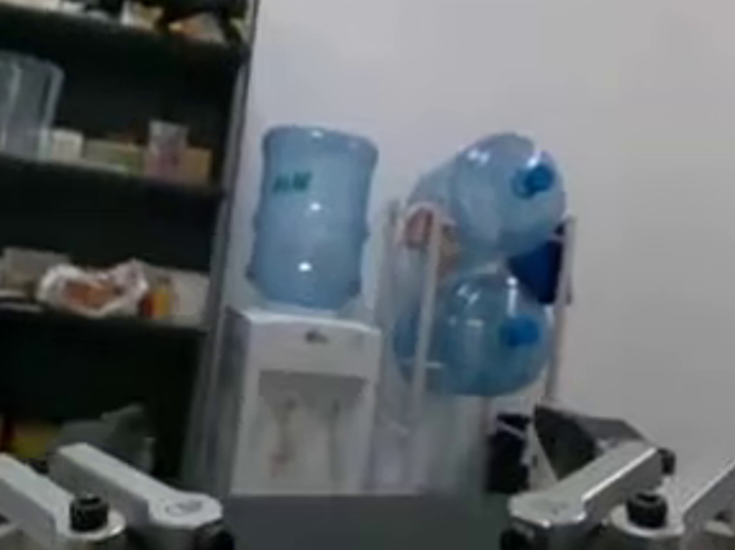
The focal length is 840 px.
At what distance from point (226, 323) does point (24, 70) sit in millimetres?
693

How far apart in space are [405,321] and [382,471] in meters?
0.45

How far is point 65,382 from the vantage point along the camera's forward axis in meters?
1.90

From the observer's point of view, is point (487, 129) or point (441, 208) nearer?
point (441, 208)

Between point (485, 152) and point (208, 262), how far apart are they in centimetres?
71.4

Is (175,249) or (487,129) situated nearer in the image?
(175,249)

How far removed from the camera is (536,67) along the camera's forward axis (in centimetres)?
233.2

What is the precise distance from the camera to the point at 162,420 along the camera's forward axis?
1.96m

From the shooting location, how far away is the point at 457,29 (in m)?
2.25

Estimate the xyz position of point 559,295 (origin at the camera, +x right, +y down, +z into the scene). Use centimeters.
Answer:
(43.7, 4.4, 198.2)

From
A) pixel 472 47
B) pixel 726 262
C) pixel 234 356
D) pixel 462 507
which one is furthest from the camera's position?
pixel 726 262

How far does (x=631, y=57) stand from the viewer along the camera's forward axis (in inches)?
95.29

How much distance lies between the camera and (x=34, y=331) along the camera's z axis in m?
1.86

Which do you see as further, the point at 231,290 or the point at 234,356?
the point at 231,290

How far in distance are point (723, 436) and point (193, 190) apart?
68.97 inches

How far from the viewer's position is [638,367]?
8.219 ft

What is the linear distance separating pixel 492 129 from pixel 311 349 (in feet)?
2.93

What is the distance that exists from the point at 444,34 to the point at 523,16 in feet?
0.79

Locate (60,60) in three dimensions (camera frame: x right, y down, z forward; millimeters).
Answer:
(-725, -506, 1903)

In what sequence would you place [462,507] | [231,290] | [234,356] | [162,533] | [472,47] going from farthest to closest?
[472,47]
[231,290]
[234,356]
[462,507]
[162,533]

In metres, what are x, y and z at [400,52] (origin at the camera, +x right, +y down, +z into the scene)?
(0.085, -0.589, 2.207)

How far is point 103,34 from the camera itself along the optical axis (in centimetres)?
174.0

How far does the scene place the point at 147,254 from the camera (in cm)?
200.6
